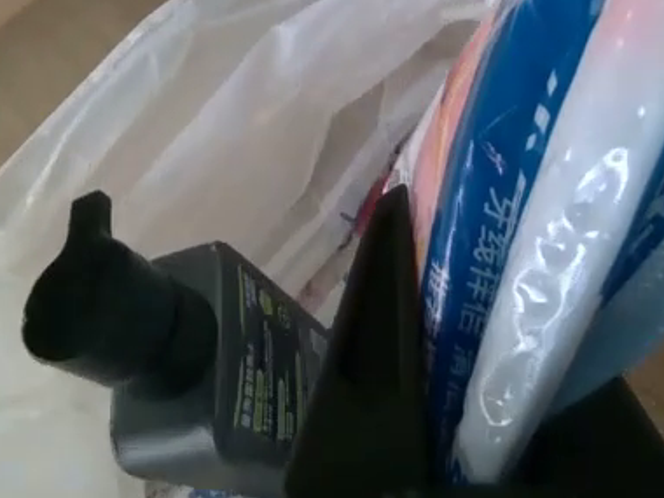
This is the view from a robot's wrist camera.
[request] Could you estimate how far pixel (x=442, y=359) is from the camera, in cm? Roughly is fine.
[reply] 8 cm
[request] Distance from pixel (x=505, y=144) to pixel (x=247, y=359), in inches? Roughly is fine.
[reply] 5 in
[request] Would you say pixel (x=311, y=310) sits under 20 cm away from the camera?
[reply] No
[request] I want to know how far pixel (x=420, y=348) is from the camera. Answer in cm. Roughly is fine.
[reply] 8 cm
